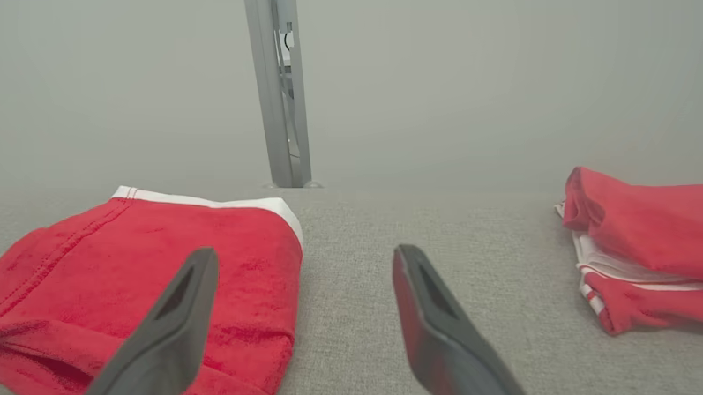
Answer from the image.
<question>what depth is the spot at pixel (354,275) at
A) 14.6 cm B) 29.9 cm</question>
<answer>B)</answer>
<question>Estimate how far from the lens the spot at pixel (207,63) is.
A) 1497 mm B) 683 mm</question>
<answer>B)</answer>
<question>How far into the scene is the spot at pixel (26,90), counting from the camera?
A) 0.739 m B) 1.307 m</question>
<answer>A)</answer>
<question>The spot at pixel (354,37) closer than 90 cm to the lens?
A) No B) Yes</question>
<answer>B)</answer>
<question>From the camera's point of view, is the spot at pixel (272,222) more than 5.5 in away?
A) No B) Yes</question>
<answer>B)</answer>
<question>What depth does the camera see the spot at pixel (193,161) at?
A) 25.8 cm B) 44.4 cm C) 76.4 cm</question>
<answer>C)</answer>
